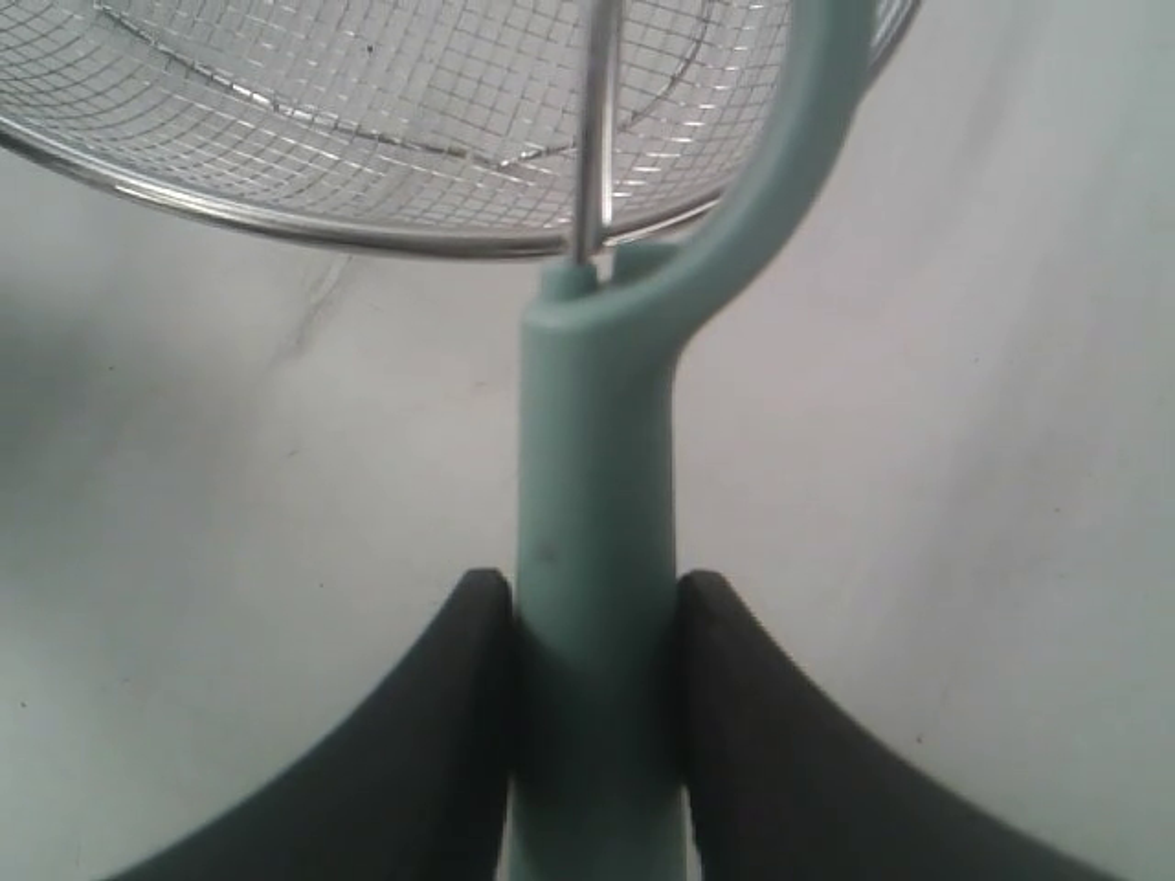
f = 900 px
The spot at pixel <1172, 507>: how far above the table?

0.0 cm

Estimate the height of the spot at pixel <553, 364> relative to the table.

15.2 cm

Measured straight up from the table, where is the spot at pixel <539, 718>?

14.7 cm

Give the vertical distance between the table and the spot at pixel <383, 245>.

6.2 cm

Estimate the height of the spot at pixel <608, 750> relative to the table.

14.8 cm

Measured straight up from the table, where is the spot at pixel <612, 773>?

14.8 cm

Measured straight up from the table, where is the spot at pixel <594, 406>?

15.2 cm

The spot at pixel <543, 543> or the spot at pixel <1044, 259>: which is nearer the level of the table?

the spot at pixel <1044, 259>

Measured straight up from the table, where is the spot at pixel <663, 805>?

14.6 cm

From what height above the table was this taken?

25.3 cm

